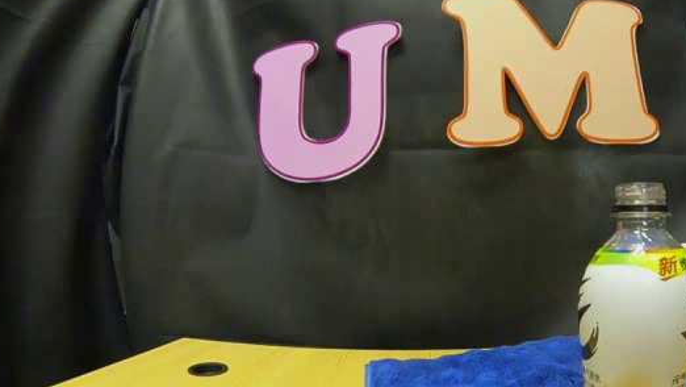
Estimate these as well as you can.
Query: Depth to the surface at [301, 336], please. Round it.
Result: 29 inches
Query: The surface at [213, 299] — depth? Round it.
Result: 30 inches
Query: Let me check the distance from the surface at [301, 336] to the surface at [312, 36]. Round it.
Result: 26 inches
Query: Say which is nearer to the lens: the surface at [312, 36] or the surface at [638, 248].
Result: the surface at [638, 248]
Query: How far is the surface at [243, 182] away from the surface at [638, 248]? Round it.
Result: 29 inches
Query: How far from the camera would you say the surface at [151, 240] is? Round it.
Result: 29 inches
